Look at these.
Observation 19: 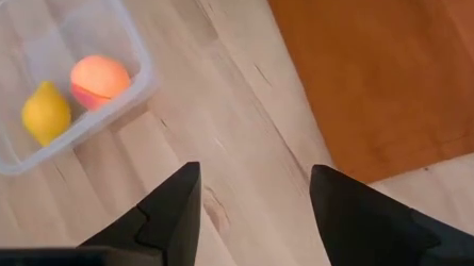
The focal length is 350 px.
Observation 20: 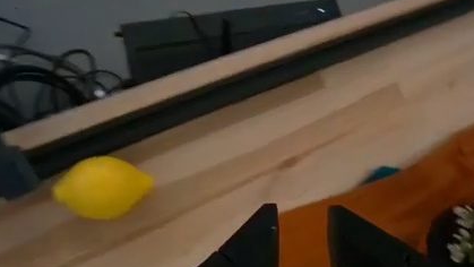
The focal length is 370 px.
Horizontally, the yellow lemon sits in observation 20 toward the left.
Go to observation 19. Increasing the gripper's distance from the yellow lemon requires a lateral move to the right.
